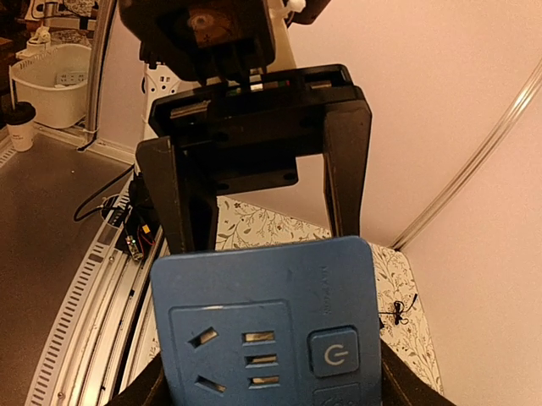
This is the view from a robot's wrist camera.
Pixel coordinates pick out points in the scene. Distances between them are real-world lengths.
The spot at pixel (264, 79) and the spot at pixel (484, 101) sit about 76.1 cm from each other.
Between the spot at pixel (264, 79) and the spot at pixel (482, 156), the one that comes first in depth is the spot at pixel (264, 79).
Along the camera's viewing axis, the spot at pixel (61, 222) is 48.8 cm out.
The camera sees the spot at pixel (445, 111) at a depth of 62.2 cm.
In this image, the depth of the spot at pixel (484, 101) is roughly 58.9 cm.
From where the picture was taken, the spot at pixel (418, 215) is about 85.9 cm away.
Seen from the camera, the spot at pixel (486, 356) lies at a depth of 48.1 cm.
